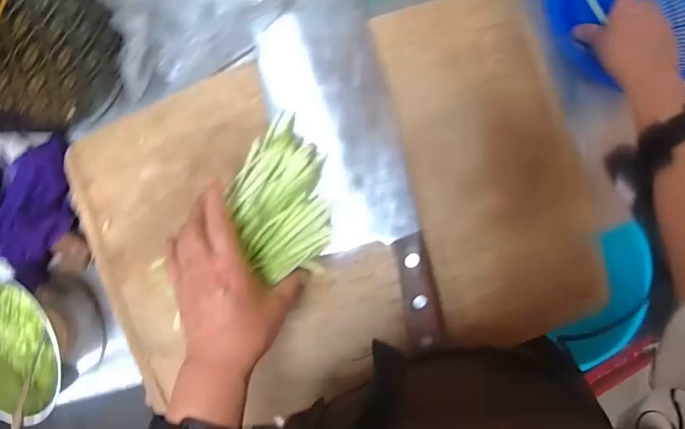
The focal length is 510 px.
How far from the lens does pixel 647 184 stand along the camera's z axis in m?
0.35

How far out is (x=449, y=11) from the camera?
0.46m

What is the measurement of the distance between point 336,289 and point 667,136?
1.036 ft

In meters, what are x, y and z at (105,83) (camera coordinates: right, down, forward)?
(-0.233, -0.132, 0.457)

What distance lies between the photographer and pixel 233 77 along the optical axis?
0.47 metres

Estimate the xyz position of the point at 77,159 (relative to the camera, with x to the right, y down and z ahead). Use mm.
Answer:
(-274, -61, 479)

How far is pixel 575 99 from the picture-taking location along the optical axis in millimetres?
476

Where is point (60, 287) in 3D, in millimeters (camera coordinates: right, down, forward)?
(-331, 82, 531)

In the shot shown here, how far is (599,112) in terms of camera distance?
46.8 cm

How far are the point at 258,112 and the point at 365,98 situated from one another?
0.330 ft

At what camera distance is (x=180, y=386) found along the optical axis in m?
0.36

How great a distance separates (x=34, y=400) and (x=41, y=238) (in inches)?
7.38

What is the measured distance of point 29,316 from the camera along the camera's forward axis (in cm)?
47.5

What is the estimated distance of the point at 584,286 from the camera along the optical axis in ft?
1.55

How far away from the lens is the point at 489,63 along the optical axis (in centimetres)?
45.3
